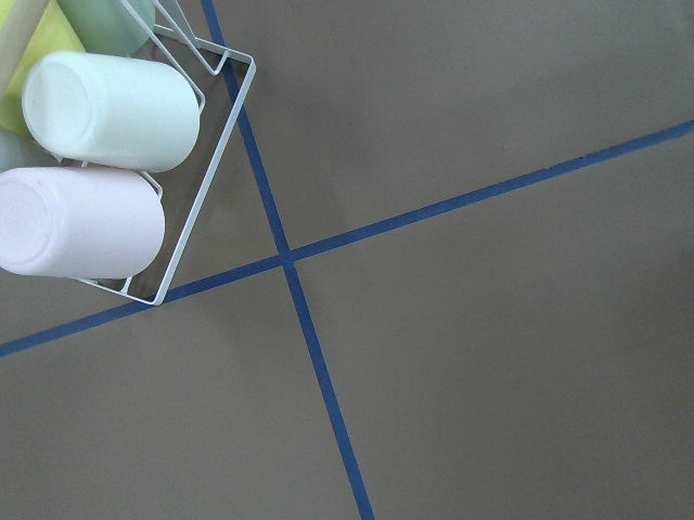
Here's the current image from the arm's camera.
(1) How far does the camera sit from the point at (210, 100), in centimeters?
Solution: 44.0 centimeters.
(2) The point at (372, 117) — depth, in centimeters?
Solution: 43.8 centimeters.
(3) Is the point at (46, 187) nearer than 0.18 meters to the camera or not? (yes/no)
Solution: No.
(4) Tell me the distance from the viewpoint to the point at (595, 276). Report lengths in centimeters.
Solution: 41.7 centimeters.
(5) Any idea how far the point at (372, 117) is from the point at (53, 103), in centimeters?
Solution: 24.5 centimeters.
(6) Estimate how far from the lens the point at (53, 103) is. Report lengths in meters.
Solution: 0.284 meters.
